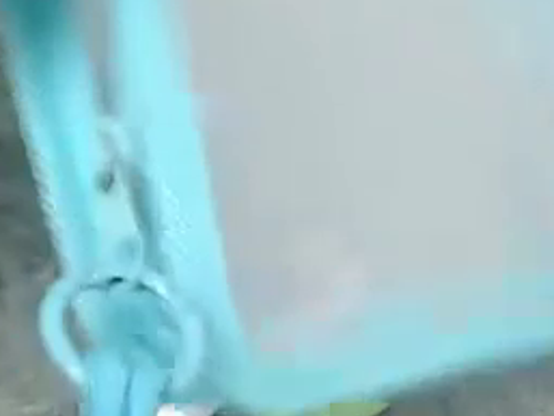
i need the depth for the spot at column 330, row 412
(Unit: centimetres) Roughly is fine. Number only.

27

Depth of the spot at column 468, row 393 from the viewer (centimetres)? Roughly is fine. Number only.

29

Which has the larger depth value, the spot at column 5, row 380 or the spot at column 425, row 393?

spot at column 425, row 393

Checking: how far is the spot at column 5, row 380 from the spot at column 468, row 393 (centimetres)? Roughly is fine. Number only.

14

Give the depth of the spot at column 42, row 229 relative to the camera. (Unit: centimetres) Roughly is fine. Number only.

25

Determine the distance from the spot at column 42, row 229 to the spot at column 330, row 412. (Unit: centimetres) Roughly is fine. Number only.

9

